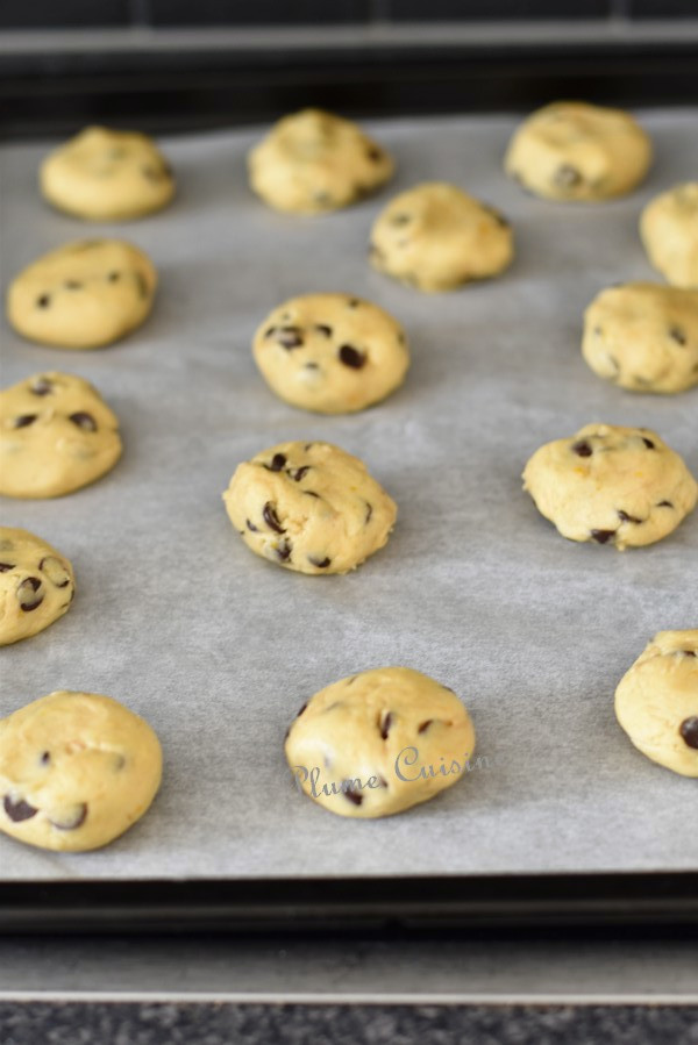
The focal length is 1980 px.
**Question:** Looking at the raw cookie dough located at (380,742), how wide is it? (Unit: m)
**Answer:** 0.046 m.

